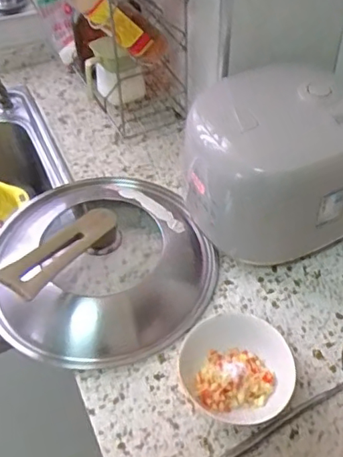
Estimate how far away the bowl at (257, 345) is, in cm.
63.2
